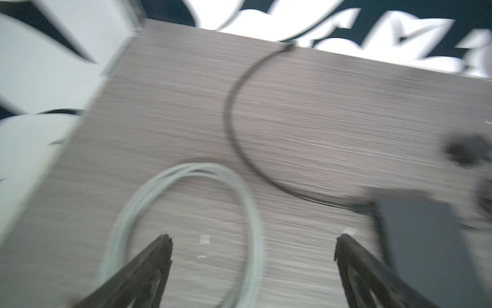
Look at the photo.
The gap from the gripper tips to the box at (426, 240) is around 250 millimetres.
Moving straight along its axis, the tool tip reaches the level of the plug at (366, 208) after 107 millimetres.
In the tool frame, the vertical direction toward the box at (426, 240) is down.
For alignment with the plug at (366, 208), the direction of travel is right.
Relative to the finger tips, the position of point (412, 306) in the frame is lower.
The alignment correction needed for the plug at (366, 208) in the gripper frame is 154 millimetres right and 82 millimetres down.
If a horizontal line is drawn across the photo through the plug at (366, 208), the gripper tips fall below it.
